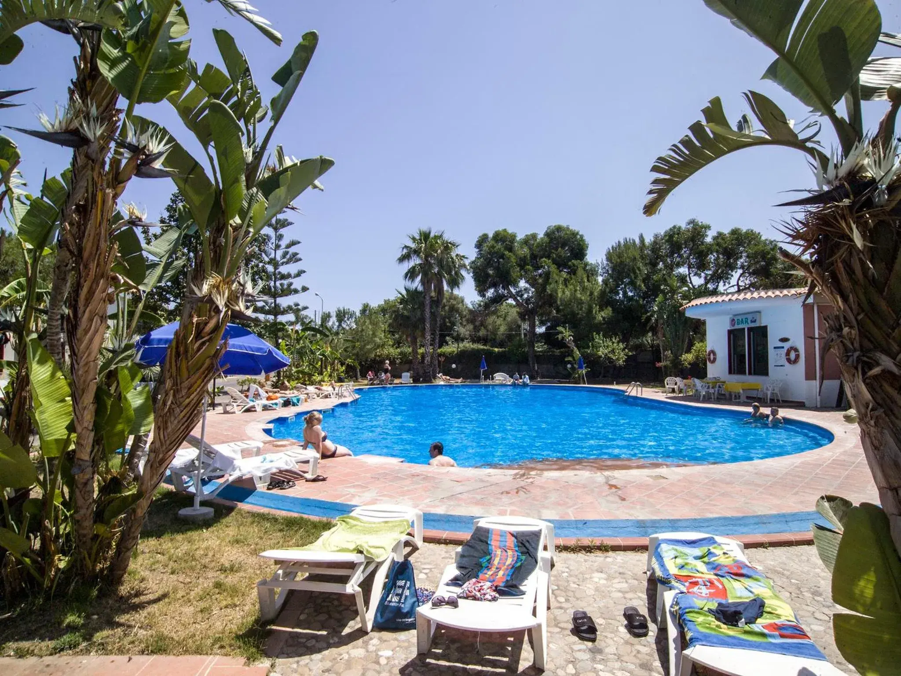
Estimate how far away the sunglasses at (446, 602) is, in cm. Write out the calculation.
Edge pixels: (430, 601), (458, 601)
Physical size ~ 17.2 cm
Size in the image = 458 - 430 = 28 px
Focal length ~ 510 px
Distance from the camera = focal length * physical size / size in the image = 510 * 17.2 / 28 = 313.3 cm
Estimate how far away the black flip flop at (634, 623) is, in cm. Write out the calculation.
Edge pixels: (635, 606), (635, 637)
Physical size ~ 20.1 cm
Size in the image = 637 - 606 = 31 px
Distance from the camera = focal length * physical size / size in the image = 510 * 20.1 / 31 = 330.7 cm
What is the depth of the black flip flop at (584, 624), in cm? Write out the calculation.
Edge pixels: (584, 610), (584, 641)
Physical size ~ 19.8 cm
Size in the image = 641 - 610 = 31 px
Distance from the camera = focal length * physical size / size in the image = 510 * 19.8 / 31 = 325.7 cm
